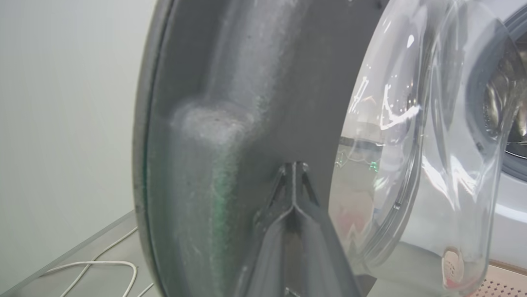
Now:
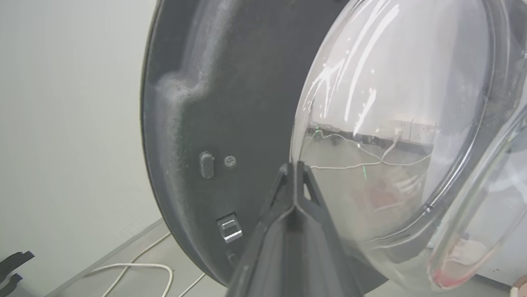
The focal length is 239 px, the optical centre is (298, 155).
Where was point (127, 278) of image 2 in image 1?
[89, 275]
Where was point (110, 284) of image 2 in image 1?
[69, 282]
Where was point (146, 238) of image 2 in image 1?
[109, 236]
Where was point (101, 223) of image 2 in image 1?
[59, 220]
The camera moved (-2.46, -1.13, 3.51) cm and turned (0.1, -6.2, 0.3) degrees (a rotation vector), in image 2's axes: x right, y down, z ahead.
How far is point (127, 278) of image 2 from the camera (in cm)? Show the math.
Match in image 1: (89, 275)
Lens distortion: too large to triangulate
Depth ≈ 72.7 cm
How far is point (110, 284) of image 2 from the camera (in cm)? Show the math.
Match in image 1: (69, 282)
Lens distortion: too large to triangulate
Depth ≈ 71.5 cm
